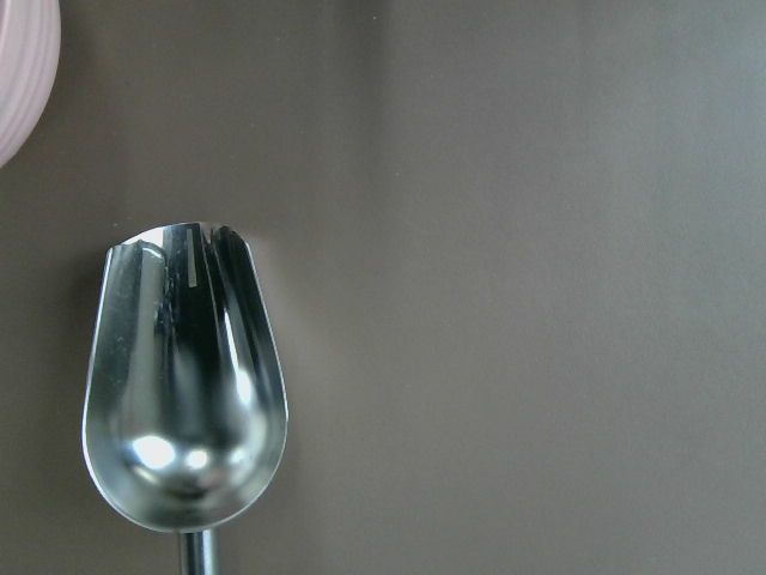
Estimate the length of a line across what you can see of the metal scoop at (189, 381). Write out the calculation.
Real size ≈ 15.0 cm
Edge pixels: (173, 531), (206, 224)
Size in the image = √((206 - 173)² + (531 - 224)²) = 309 px
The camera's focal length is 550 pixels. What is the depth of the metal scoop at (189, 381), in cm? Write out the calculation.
Distance = focal length × real size / size in the image = 550 × 15.0 / 309 = 26.7 cm
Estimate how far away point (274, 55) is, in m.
0.28
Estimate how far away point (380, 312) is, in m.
0.30
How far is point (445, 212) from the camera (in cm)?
29.1
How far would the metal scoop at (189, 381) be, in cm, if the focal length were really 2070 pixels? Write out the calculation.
Distance = focal length × real size / size in the image = 2070 × 15.0 / 309 = 100.5 cm
